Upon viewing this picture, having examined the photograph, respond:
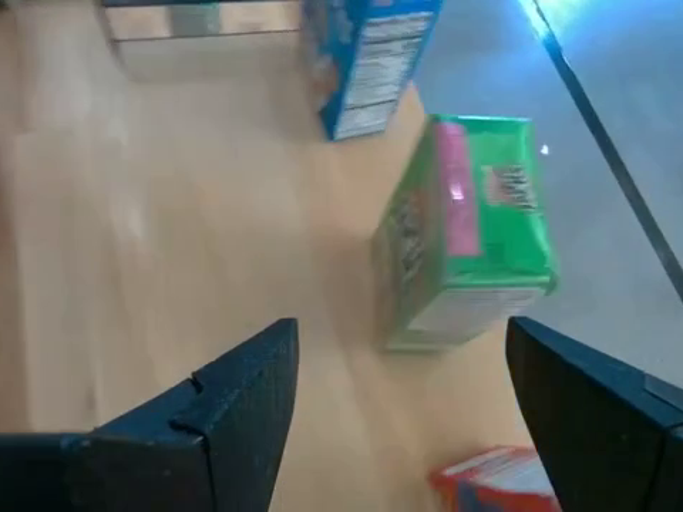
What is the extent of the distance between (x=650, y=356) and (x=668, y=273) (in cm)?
33.7

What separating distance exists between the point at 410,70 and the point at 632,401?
233 millimetres

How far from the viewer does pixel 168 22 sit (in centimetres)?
30.4

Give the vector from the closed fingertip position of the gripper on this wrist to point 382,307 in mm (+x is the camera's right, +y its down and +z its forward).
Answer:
(7, 10, 146)

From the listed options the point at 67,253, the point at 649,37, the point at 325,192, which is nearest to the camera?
the point at 325,192

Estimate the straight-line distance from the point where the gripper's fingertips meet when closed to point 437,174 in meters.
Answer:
0.082

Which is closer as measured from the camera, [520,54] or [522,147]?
[522,147]

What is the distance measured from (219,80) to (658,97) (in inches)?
88.55

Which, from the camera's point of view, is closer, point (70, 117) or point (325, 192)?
point (325, 192)

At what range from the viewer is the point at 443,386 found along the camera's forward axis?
257 millimetres

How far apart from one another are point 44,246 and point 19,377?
10.8 cm

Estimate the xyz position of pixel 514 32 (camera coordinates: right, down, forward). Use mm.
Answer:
(739, -957, 1923)

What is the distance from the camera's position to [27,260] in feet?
1.286

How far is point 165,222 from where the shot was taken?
0.883 feet

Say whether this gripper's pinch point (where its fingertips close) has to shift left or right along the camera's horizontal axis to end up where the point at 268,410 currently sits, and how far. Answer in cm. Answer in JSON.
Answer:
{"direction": "left", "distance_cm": 2.9}

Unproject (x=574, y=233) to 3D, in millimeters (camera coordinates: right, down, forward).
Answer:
(819, -77, 1575)

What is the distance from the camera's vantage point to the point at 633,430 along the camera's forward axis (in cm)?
6.0

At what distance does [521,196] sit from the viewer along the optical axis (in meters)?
0.163

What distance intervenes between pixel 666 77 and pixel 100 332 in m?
2.461

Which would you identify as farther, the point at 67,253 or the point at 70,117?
the point at 70,117

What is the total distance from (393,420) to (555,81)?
198.7cm

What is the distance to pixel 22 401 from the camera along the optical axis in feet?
1.157

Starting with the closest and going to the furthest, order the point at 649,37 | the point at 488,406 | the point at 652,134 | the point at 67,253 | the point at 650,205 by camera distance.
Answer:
the point at 488,406
the point at 67,253
the point at 650,205
the point at 652,134
the point at 649,37

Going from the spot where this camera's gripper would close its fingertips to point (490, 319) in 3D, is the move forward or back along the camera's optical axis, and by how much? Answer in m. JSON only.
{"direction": "forward", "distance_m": 0.070}

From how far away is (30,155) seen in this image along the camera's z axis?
16.83 inches

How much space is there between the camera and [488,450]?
9.69 inches

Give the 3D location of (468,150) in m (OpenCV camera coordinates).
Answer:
(0.048, -0.039, 0.169)
